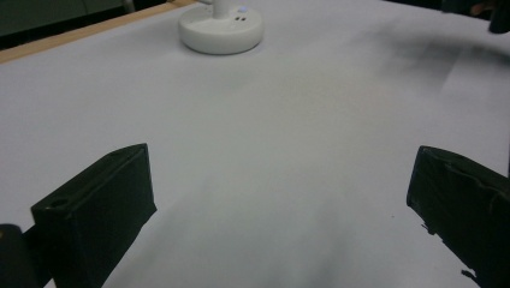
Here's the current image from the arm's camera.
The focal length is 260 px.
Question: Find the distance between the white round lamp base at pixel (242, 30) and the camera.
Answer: The camera is separated from the white round lamp base at pixel (242, 30) by 326 mm.

